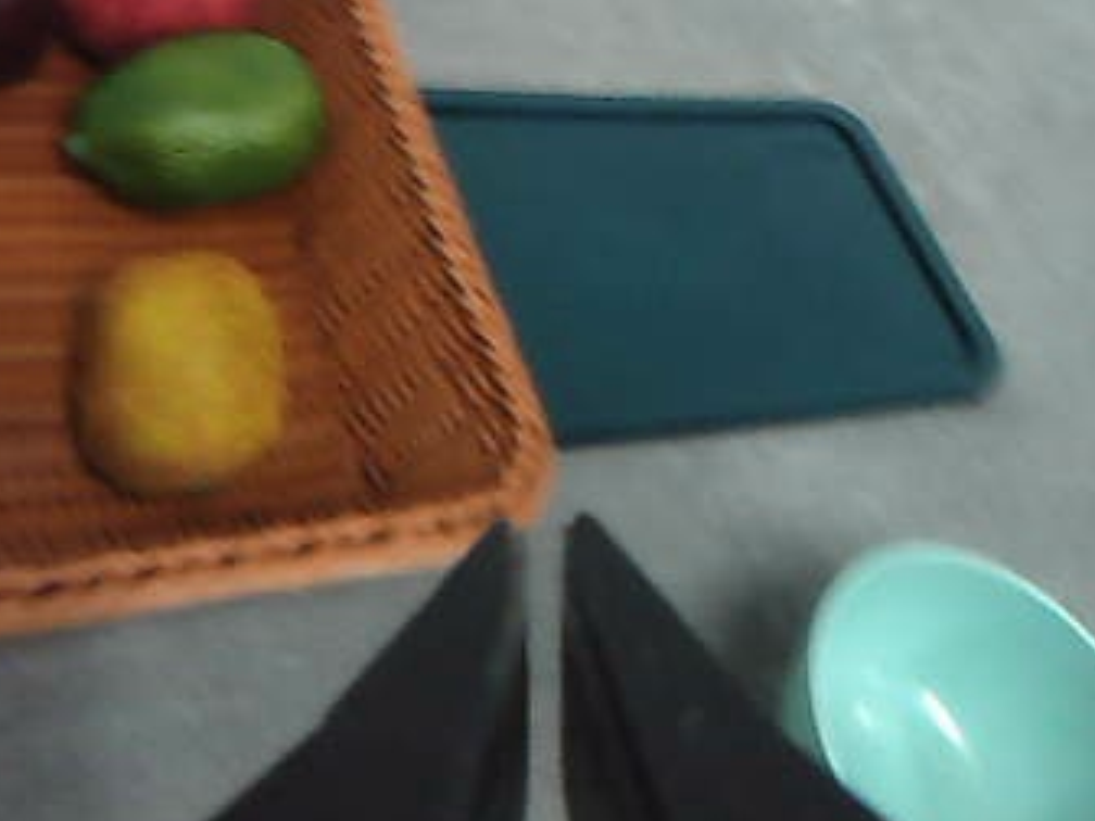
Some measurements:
<question>With the wrist camera held in place, toward which side should the small rounded orange-tan fruit be moved to centre it horizontally in the image?
[A] right
[B] left</question>
<answer>A</answer>
<question>in terms of distance from the camera, is the small rounded orange-tan fruit farther or closer than the dark flat rectangular plate @ (705, 262)?
[A] farther
[B] closer</question>
<answer>B</answer>
<question>Relative to the dark flat rectangular plate @ (705, 262), tell me if the green fruit @ (203, 115) is right or left in the image.
[A] right
[B] left</question>
<answer>B</answer>
<question>Quick check: is the small rounded orange-tan fruit less than 3.5 centimetres wide?
[A] Yes
[B] No</question>
<answer>B</answer>
<question>Is the green fruit @ (203, 115) narrow enough to fit in a gripper that opens to 3.1 centimetres?
[A] No
[B] Yes</question>
<answer>A</answer>
<question>Direction in the image for moving the dark flat rectangular plate @ (705, 262) to the green fruit @ (203, 115)? Pick up or down.
[A] up
[B] down</question>
<answer>A</answer>
<question>If the robot picked up the green fruit @ (203, 115), which way would it have to carry it in the image to reach the small rounded orange-tan fruit, down or up?
[A] down
[B] up</question>
<answer>A</answer>
